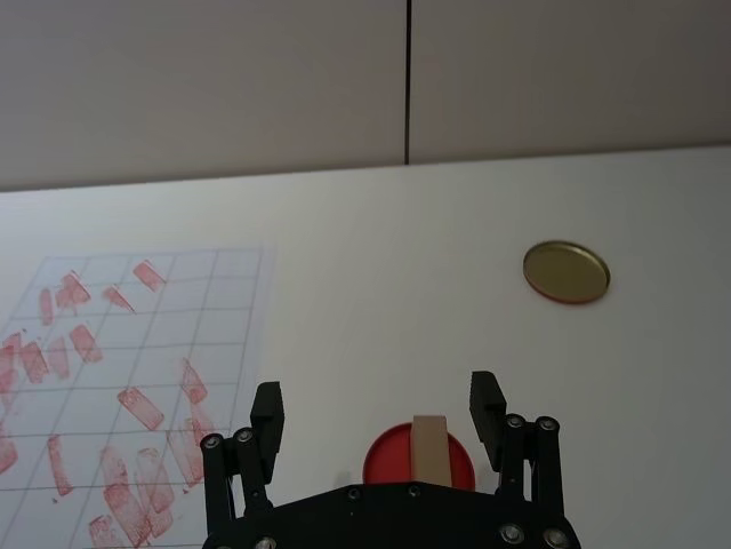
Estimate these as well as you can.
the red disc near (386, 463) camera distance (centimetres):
26.9
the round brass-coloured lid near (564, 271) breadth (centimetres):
6.7
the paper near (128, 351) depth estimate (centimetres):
33.3
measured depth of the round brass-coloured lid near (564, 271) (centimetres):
36.6
